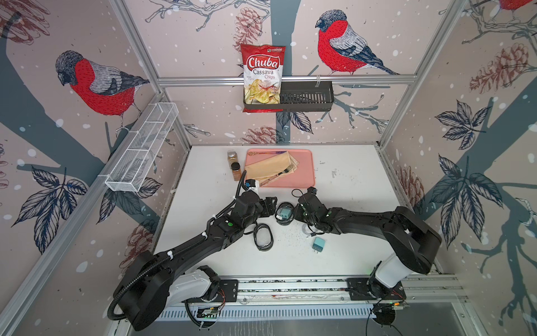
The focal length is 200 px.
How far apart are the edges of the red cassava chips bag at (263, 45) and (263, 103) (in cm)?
23.0
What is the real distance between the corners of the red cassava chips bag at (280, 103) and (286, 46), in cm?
22.7
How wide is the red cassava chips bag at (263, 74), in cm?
17.5
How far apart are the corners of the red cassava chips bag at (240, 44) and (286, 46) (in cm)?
18.6
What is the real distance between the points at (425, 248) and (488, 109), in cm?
51.4
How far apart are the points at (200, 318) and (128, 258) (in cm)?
35.3
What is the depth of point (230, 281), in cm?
75.9
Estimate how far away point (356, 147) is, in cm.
123.1
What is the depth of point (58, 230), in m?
0.531
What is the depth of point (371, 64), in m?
0.919
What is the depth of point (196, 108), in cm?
108.5
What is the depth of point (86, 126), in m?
0.622
